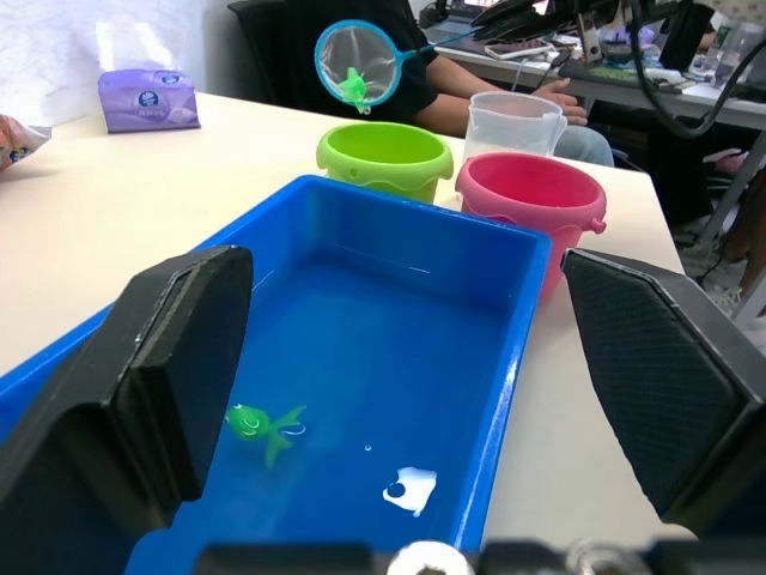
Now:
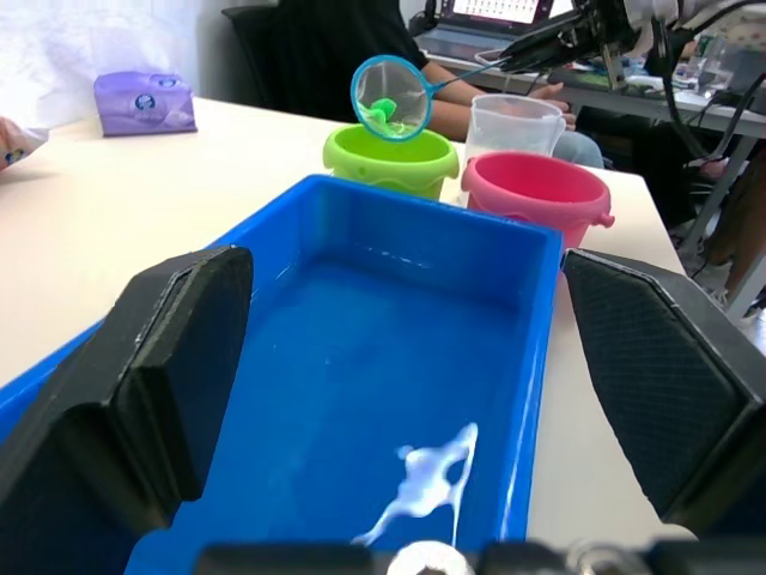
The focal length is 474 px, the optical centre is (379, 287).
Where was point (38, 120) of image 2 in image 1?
[44, 117]
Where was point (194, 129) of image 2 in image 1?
[197, 126]
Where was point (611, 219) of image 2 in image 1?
[602, 225]
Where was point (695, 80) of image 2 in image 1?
[713, 73]
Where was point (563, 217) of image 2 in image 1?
[553, 222]
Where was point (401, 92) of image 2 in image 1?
moved
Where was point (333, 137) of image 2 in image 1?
[327, 136]
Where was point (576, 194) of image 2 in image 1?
[569, 198]
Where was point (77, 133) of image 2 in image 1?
[81, 130]
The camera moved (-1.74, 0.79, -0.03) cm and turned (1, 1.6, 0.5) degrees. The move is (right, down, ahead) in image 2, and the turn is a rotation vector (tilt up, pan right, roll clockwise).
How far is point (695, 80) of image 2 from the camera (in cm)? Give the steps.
In image 1: (713, 73)
Lens distortion: too large to triangulate
Estimated depth ≈ 117.5 cm
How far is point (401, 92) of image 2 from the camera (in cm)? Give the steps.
In image 1: it moved, so can't triangulate
Estimated depth ≈ 41.0 cm
